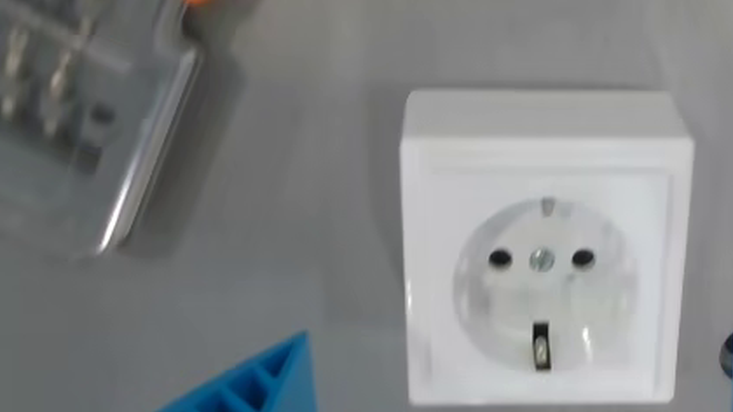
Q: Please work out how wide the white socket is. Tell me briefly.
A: About 6.1 centimeters, judging by the image.
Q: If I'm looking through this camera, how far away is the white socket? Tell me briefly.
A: Roughly 22.1 centimeters.
